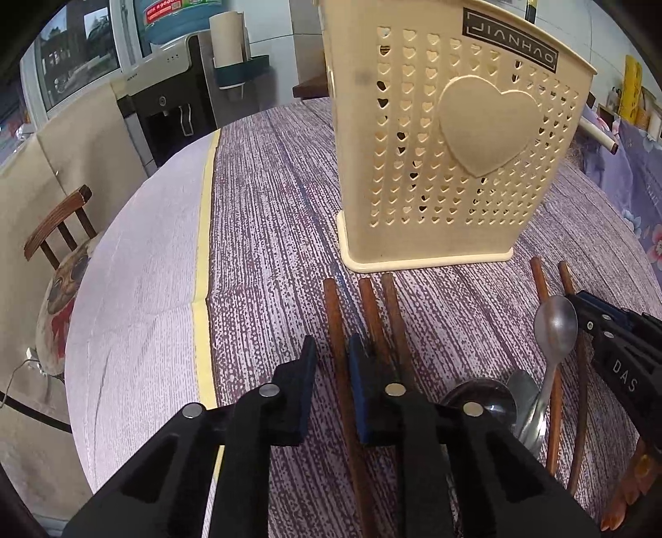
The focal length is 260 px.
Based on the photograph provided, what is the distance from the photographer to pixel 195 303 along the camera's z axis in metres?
0.149

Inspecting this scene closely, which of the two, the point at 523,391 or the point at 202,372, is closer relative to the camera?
the point at 523,391

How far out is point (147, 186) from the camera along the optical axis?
262mm

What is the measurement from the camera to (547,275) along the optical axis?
0.146 m

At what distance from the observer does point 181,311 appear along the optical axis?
0.473 ft

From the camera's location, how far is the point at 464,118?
7.7cm

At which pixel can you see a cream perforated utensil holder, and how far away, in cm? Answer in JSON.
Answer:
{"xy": [450, 157], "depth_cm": 9.5}

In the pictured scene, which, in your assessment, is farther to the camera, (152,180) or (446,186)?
(152,180)

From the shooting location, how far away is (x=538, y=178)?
0.100m

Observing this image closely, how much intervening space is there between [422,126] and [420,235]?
6.7cm

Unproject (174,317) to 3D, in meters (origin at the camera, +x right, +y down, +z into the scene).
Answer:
(-0.103, 0.026, 0.142)

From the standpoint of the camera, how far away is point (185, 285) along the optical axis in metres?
0.159

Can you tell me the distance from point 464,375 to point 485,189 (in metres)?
0.098

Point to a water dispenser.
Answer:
(166, 104)

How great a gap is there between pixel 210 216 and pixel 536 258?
10.95 inches

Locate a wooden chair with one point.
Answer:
(58, 224)

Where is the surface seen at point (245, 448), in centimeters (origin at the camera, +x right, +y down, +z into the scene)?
(-2.0, 3.9, 4.6)

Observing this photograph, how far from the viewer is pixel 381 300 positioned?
0.145 metres

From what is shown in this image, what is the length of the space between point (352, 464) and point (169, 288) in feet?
0.537
